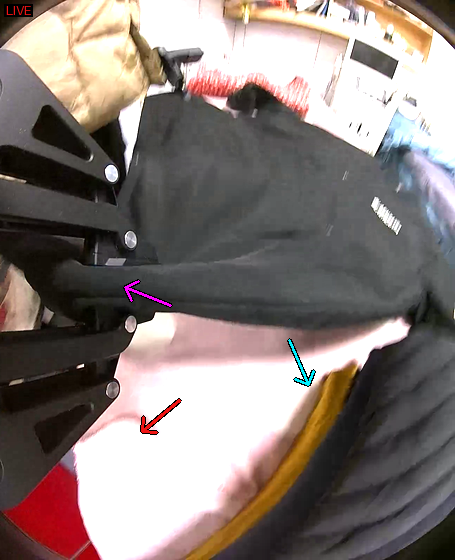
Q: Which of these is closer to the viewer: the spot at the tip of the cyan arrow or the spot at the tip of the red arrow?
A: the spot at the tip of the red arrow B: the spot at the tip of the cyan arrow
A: A
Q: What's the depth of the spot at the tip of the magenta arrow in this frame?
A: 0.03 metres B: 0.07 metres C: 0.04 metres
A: B
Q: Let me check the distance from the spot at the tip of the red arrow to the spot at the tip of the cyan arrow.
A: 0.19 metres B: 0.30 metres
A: A
